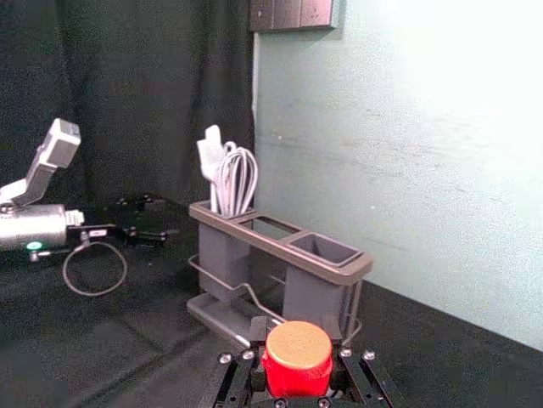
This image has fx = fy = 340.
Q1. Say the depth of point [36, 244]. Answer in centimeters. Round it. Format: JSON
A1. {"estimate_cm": 42}

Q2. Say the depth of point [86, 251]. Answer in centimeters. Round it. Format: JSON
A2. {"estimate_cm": 61}

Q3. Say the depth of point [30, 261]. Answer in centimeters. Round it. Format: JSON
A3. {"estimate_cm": 57}

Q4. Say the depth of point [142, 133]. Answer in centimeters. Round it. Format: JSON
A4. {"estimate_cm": 91}

